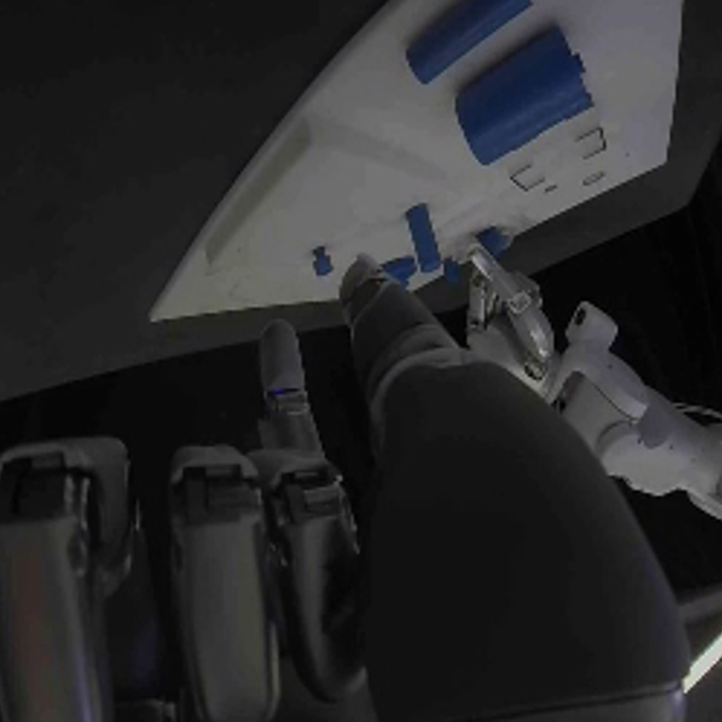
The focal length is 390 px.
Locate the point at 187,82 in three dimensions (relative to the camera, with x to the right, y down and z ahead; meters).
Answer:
(-0.068, -0.088, 0.132)

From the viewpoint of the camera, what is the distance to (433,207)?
0.879 ft

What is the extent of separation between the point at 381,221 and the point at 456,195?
2.60 inches

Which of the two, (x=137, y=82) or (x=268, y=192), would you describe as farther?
(x=268, y=192)

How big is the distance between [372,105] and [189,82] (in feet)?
0.26

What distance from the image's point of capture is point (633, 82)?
0.18 metres

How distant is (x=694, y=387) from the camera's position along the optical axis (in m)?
0.98

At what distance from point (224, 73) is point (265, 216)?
70mm

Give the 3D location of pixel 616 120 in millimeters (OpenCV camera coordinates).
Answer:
(176, -141, 223)

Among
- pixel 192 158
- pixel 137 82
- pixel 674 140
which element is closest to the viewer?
pixel 137 82

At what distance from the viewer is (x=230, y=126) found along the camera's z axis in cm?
16.4

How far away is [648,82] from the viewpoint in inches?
7.19

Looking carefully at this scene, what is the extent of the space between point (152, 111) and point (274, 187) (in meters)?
0.06

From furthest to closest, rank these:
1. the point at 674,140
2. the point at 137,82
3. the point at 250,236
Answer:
the point at 674,140
the point at 250,236
the point at 137,82

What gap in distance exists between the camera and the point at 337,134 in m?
0.17

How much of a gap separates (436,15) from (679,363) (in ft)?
4.32

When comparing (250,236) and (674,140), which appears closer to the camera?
(250,236)

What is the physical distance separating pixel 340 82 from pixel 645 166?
1.134 feet

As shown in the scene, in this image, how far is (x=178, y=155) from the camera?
16.5 centimetres

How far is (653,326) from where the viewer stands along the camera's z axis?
1023mm

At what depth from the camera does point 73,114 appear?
11.7 centimetres

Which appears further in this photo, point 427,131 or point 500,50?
point 427,131

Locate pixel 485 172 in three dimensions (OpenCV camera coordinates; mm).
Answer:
(87, -109, 260)
